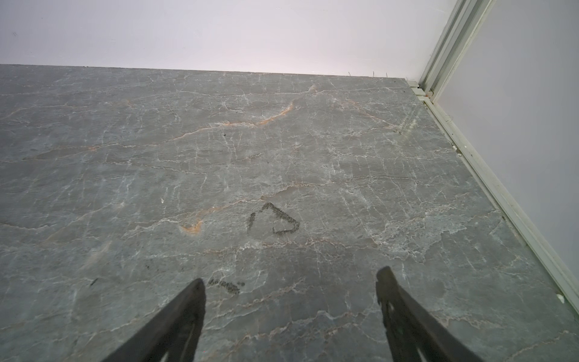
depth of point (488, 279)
16.9 cm

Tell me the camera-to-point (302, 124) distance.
28.9 cm

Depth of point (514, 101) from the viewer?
25.6 cm

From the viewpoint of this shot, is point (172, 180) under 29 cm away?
yes

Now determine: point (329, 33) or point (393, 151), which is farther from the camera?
point (329, 33)

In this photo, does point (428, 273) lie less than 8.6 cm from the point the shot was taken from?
no

